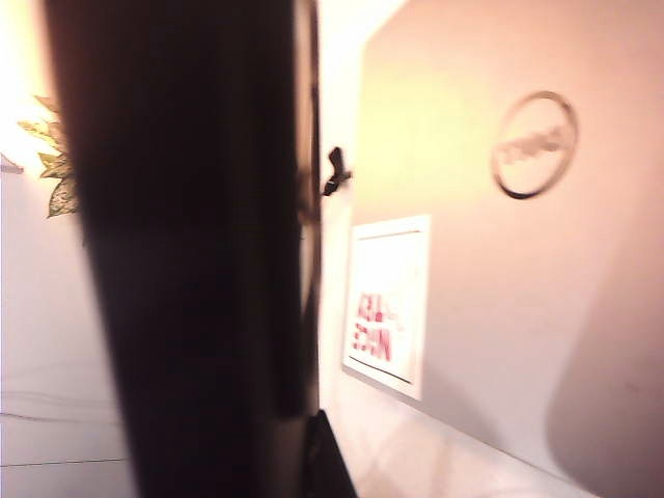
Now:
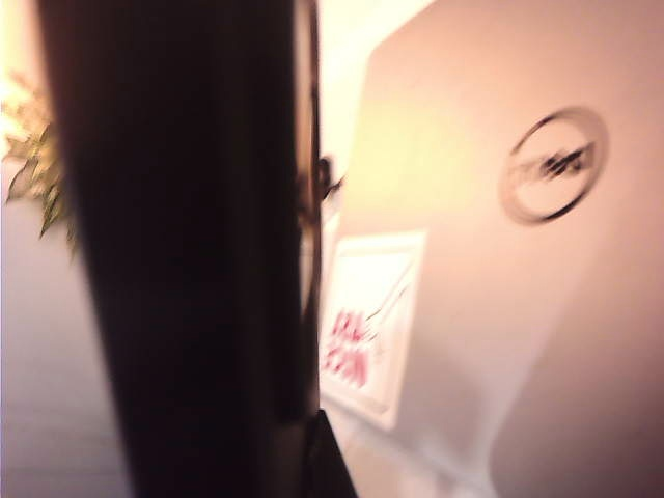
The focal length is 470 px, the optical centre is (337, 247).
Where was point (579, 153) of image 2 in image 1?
[555, 132]
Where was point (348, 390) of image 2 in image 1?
[376, 366]
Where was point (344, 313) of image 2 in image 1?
[367, 295]
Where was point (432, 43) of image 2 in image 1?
[418, 30]
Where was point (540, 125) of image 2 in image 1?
[517, 107]
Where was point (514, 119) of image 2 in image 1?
[497, 103]
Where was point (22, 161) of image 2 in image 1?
[58, 178]
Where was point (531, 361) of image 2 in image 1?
[529, 328]
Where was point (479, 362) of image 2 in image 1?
[486, 332]
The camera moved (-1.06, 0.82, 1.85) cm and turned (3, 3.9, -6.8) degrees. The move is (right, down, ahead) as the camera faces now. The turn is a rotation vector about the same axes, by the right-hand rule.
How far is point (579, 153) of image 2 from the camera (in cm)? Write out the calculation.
In image 1: (555, 132)
Lens distortion: small
Corrected for the turn = (555, 132) rotated by (-3, -3.9, 6.8) degrees = (525, 184)
Disparity in x = 525 - 579 = -54 px
Pixels from centre = 525 - 337 = 188 px
Depth = (focal length · move right - pixels from centre · move ahead) / disparity = (470 · (-1.06) - 188 · 1.85) / (-54) = (-498.2 - 347.8) / (-54) = -846 / (-54) = 15.7 cm
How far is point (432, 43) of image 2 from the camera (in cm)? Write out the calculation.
In image 1: (418, 30)
Lens distortion: small
Corrected for the turn = (418, 30) rotated by (-3, -3.9, 6.8) degrees = (407, 70)
Disparity in y = 70 - 43 = 27 px
Pixels from centre = 70 - 247 = -177 px
Depth = (focal length · move down - pixels from centre · move ahead) / disparity = (470 · 0.82 - (-177) · 1.85) / 27 = (385.4 - (-327.45)) / 27 = 712.85 / 27 = 26.4 cm
